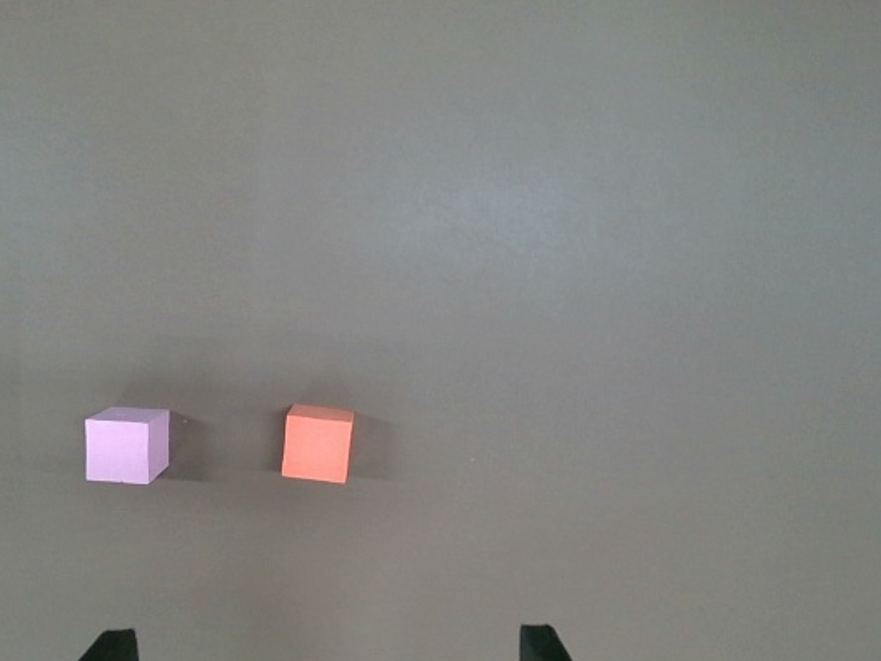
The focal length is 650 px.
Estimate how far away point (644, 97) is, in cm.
60.1
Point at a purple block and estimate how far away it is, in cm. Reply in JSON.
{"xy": [125, 438], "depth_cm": 60.1}
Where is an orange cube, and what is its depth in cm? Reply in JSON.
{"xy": [319, 429], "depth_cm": 60.4}
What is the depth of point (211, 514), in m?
0.683
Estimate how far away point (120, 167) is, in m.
0.618
